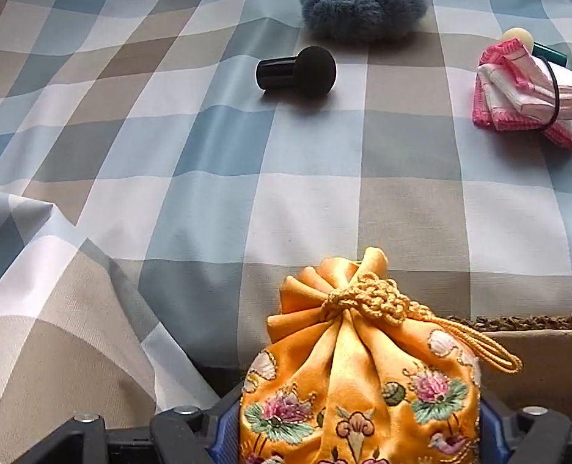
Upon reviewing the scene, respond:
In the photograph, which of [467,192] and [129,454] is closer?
[129,454]

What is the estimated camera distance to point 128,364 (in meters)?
0.179

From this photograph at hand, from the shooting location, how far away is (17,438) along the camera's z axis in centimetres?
11.6

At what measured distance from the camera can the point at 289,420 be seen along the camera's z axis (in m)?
0.102

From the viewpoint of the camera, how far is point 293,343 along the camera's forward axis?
120 mm

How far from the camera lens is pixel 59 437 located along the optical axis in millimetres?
82

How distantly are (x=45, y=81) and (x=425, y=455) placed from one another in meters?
0.474

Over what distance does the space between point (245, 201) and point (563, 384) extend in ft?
0.731

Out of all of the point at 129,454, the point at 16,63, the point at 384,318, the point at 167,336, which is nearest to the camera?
the point at 129,454

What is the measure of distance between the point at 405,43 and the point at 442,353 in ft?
1.073

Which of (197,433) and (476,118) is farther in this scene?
(476,118)

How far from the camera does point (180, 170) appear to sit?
300mm

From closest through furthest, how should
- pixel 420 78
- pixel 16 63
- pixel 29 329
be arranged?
1. pixel 29 329
2. pixel 420 78
3. pixel 16 63

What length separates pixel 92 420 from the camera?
8.9cm

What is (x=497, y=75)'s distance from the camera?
27.3cm

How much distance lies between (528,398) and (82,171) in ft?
1.125

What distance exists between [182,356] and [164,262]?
0.182 ft

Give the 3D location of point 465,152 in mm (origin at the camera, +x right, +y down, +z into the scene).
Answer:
(116, -54, 280)

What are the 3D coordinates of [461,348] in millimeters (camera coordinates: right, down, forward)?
(45, 30, 110)

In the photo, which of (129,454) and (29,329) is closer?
(129,454)

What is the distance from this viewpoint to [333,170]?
0.927 ft

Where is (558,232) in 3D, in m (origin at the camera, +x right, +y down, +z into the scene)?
(0.160, -0.003, 0.237)

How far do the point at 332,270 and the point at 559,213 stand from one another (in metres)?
0.191
